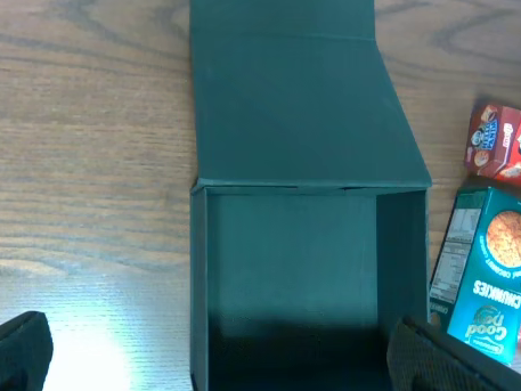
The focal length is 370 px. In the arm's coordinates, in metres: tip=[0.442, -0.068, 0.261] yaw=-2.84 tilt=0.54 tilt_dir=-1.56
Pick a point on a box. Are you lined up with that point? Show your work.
Box: pixel (499, 225)
Spot straight below the gripper: (168, 253)
Gap right in the image ≈ 0.325 m
Gap up in the image ≈ 0.031 m
Image right, in the arm's axes = (cos(yaw), sin(yaw)) = (cos(-2.84), sin(-2.84)) = (-0.955, -0.297)
Image up, in the arm's axes = (-sin(yaw), cos(yaw)) = (0.297, -0.955)
Move = gap right × image right + gap up × image up = 0.325 × (-0.955, -0.297) + 0.031 × (0.297, -0.955) = (-0.301, -0.126) m
Target = tip + move = (0.442, -0.068) + (-0.301, -0.126) = (0.141, -0.194) m
Distance to move = √((-0.301)² + (-0.126)²) = 0.326 m
Lined up (within 0.02 m)? 0.326 ≥ 0.02, so no
